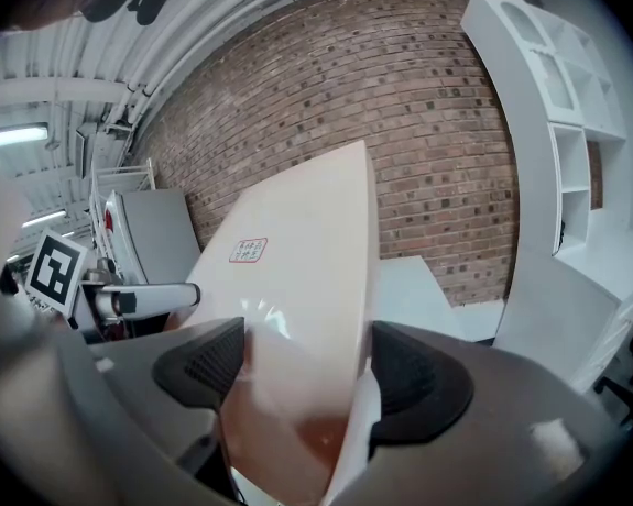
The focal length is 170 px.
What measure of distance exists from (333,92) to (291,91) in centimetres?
23.8

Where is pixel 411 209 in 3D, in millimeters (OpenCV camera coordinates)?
(451, -199, 717)

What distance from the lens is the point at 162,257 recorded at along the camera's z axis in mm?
870

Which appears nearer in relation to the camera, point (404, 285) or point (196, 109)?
point (404, 285)

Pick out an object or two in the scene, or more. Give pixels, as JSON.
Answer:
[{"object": "folder", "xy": [293, 251]}]

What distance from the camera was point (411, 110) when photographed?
552mm

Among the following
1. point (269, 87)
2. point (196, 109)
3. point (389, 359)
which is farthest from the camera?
point (196, 109)

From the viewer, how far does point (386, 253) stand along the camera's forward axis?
2.706 ft

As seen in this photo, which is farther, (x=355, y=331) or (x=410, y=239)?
(x=410, y=239)

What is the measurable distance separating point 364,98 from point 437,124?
362mm

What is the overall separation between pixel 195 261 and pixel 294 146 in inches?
44.00

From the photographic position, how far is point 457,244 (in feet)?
2.287

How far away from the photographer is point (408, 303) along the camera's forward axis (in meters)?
0.473

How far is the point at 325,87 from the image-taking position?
0.607 metres

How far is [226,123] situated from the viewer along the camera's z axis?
2.670 ft

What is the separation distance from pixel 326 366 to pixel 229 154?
121.1 centimetres

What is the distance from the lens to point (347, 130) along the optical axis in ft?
2.196

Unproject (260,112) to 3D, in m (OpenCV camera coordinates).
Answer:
(-0.317, -0.813, 0.738)
